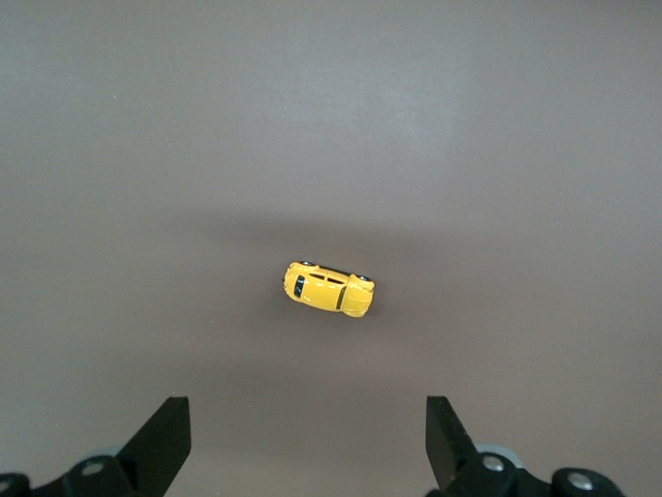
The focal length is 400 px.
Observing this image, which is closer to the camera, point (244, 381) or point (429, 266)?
point (429, 266)

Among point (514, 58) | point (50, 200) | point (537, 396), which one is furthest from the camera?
point (537, 396)

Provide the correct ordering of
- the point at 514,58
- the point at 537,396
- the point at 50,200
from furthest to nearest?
the point at 537,396, the point at 50,200, the point at 514,58

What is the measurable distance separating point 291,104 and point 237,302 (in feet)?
0.805

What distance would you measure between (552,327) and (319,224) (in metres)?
0.315

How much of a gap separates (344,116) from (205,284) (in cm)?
26.1

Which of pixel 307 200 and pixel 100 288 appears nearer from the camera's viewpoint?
pixel 307 200

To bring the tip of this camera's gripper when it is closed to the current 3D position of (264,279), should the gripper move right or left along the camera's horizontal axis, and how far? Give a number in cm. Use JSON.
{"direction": "left", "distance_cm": 7.5}

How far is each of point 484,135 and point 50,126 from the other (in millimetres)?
499

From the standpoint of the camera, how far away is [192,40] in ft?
1.433

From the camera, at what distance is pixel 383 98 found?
44.2 cm

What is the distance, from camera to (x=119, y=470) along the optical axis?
103mm

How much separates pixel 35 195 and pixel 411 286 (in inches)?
18.39

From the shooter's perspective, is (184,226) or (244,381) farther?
(244,381)

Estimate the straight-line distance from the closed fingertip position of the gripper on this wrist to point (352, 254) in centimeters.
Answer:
32.5

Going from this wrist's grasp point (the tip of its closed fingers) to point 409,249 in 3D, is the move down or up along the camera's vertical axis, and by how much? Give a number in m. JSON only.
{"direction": "up", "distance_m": 0.067}

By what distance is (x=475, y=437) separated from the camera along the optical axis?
1.732ft

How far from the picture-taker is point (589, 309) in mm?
485

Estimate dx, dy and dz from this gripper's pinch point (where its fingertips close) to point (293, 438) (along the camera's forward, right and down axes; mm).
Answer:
(374, -45, 188)

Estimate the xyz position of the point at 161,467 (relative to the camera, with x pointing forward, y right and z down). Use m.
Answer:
(0.127, -0.055, 0.069)

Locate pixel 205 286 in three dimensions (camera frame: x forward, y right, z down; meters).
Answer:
(0.496, -0.160, 0.041)

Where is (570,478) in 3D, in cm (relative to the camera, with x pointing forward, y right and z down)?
(9.6, 5.7, 5.4)

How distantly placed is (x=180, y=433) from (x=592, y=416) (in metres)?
0.559

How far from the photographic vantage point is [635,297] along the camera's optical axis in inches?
18.90

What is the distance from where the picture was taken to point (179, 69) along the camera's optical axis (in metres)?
0.444

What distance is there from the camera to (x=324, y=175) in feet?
1.519

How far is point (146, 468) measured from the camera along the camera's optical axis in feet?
0.386
